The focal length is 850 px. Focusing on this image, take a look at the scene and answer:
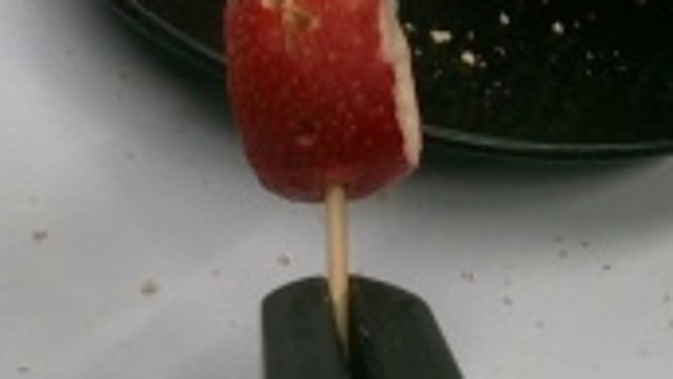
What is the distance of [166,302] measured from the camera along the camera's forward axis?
0.498 ft

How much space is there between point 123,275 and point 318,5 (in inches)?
3.35

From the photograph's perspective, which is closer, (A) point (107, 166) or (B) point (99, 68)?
(A) point (107, 166)

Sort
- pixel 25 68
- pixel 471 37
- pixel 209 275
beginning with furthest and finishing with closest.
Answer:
pixel 471 37 > pixel 25 68 > pixel 209 275

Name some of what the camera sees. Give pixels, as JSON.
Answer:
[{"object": "skewer", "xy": [330, 248]}]

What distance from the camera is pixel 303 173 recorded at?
9.2 cm

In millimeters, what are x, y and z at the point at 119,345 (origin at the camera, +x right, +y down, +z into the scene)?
(-38, 27, 143)

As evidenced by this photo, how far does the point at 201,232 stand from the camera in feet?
0.544

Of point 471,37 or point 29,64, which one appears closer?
point 29,64

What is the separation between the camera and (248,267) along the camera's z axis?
16.2 cm

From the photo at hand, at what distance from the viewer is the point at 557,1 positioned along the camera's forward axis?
0.234 m

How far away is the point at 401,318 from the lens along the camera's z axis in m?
0.093

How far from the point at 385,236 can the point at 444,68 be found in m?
0.046

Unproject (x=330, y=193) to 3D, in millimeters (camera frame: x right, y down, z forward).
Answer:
(-1, 1, 94)

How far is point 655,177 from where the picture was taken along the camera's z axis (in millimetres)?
205

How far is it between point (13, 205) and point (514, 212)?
10.4 cm

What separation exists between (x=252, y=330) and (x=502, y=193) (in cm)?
6.9

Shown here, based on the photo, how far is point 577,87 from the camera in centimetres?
20.1
